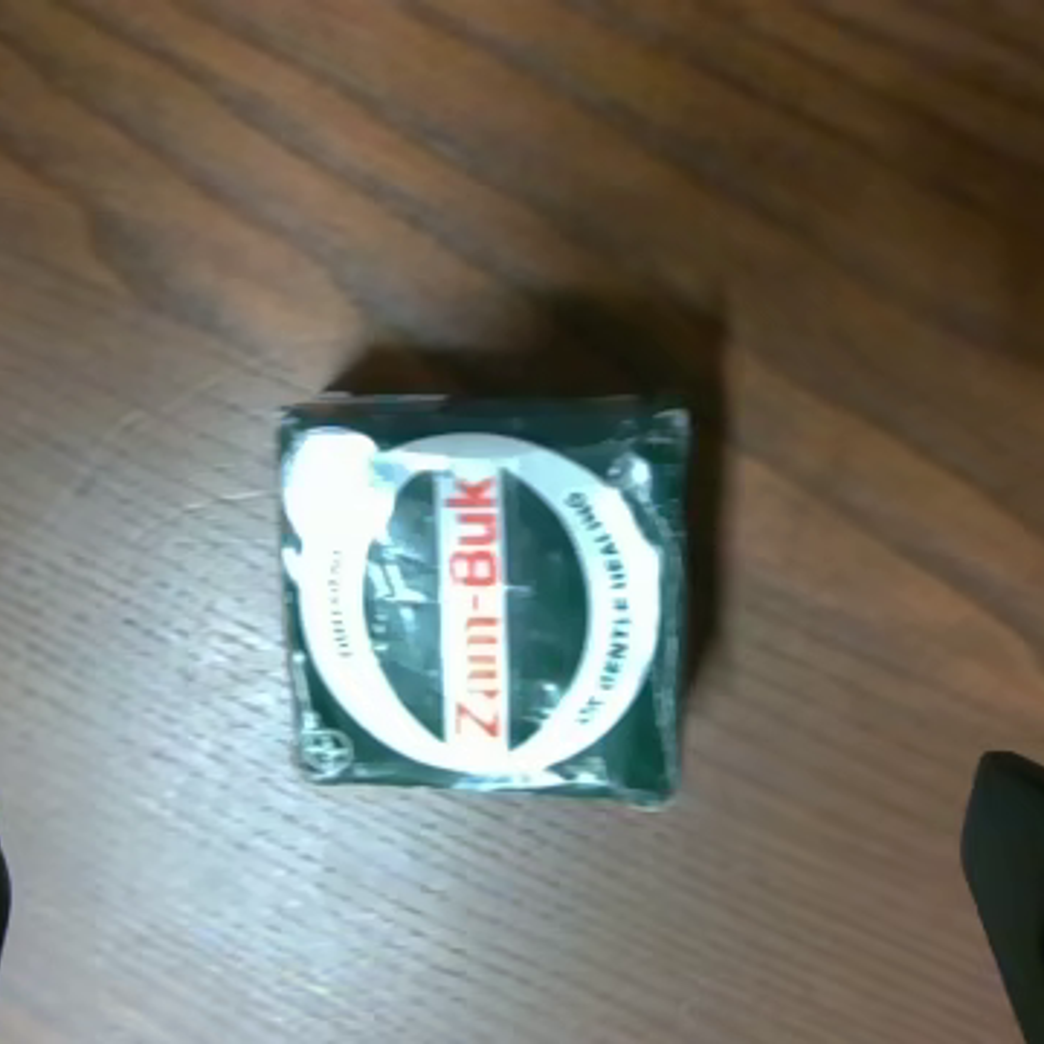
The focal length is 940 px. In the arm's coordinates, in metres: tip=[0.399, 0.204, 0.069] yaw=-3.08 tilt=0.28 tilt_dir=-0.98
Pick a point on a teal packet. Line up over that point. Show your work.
Teal packet: at (482, 517)
Going straight down, the gripper lands at: (510, 677)
Error right in the image ≈ -0.004 m
Error up in the image ≈ 0.025 m
Image right, in the arm's axes = (cos(yaw), sin(yaw)) = (cos(-3.08), sin(-3.08)) = (-0.998, -0.062)
Image up, in the arm's axes = (-sin(yaw), cos(yaw)) = (0.062, -0.998)
Move = error right × image right + error up × image up = -0.004 × (-0.998, -0.062) + 0.025 × (0.062, -0.998) = (0.006, -0.025) m
Target = tip + move = (0.399, 0.204) + (0.006, -0.025) = (0.405, 0.179) m
Distance to move = √(0.006² + (-0.025)²) = 0.026 m
Lined up before moving (within 0.02 m)? 0.026 ≥ 0.02, so no
